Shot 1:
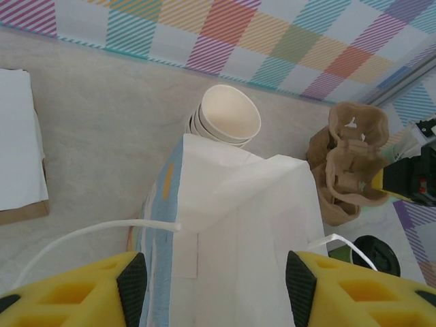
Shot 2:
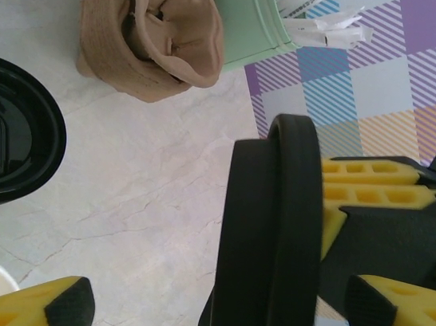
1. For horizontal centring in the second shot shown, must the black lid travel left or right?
right
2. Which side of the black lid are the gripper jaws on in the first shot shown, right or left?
left
